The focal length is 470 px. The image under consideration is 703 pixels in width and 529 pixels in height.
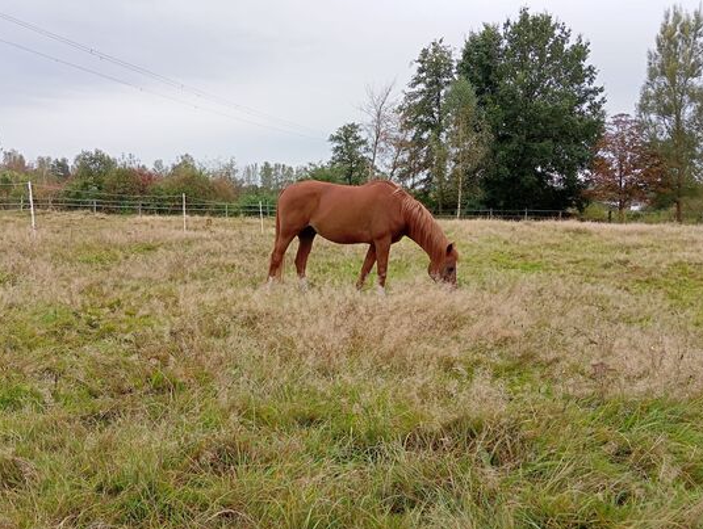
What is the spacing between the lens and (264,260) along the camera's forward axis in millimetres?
9612

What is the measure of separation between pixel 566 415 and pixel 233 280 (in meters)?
5.79

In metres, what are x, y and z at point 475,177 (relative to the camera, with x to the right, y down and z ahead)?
(8.51, -5.94, 32.30)

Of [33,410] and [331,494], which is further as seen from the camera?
[33,410]

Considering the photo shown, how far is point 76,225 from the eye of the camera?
16.0 meters

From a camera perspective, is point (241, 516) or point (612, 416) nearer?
point (241, 516)

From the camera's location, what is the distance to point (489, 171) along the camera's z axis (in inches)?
1267

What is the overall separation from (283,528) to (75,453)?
1202mm

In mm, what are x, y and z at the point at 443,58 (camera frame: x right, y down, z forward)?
(6963, -15557, 35787)

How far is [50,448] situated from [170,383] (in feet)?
2.84

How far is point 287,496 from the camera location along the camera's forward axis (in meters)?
1.96

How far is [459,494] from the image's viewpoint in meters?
2.02

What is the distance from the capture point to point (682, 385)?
311 centimetres

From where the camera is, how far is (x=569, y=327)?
4.85 metres

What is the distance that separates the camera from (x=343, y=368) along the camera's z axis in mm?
3391

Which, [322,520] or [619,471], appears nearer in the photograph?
[322,520]

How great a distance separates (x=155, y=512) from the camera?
189cm

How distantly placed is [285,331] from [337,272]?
484cm

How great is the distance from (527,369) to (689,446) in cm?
138

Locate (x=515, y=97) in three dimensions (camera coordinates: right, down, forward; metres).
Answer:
(11.49, -11.64, 32.94)

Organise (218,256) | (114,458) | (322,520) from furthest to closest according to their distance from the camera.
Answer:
(218,256), (114,458), (322,520)

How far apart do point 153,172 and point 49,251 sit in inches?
1350

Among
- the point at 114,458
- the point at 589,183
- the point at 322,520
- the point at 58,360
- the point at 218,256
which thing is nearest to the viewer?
the point at 322,520
